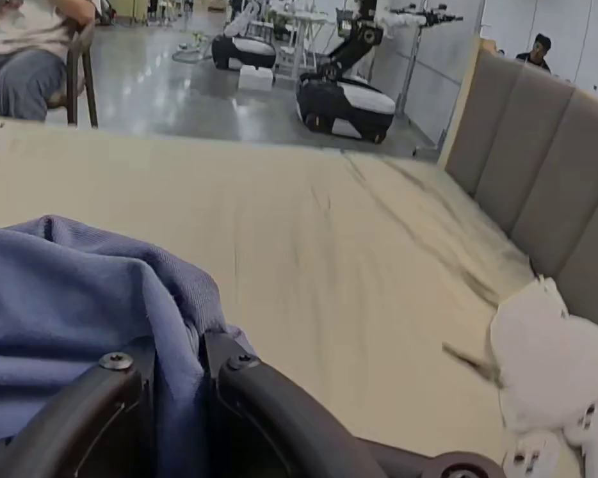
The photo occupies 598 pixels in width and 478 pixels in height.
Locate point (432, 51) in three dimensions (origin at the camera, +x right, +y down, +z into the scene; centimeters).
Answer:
(119.9, -146.2, 268.7)

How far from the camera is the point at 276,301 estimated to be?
47.2cm

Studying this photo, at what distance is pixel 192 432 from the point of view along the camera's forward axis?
85mm

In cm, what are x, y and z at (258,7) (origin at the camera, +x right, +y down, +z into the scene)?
(-30.3, -239.6, 328.9)

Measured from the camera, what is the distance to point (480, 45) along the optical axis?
808 millimetres

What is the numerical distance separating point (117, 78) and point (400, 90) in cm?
267.9

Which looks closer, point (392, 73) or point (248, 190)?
point (248, 190)

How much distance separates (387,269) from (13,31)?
144.4 centimetres

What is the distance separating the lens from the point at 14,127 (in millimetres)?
672

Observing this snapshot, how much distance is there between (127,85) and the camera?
265.5cm

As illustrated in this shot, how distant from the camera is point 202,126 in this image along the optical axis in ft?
7.185

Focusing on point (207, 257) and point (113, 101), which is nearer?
point (207, 257)

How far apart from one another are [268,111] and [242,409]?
2.770m

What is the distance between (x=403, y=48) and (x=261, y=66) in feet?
4.815

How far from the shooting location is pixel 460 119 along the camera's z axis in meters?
0.919

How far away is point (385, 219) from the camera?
2.308 feet

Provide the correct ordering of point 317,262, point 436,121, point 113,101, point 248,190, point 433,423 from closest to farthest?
point 433,423
point 317,262
point 248,190
point 113,101
point 436,121

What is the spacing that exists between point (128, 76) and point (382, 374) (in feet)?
11.099

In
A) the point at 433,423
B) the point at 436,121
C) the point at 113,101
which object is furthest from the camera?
the point at 436,121

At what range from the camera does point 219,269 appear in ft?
1.608

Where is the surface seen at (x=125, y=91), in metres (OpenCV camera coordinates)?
(-1.371, -1.195, 2.523)

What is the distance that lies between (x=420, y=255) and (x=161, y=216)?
1.452 ft

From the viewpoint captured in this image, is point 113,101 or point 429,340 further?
point 113,101
